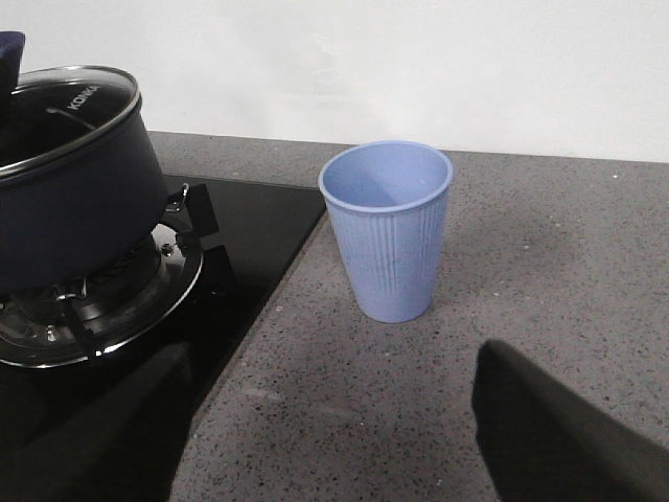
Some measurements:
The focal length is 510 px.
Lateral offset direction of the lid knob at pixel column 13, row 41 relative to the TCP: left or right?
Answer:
Left
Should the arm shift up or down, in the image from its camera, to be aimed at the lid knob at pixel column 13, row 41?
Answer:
Up
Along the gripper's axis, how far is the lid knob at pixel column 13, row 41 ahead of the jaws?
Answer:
24.4 cm
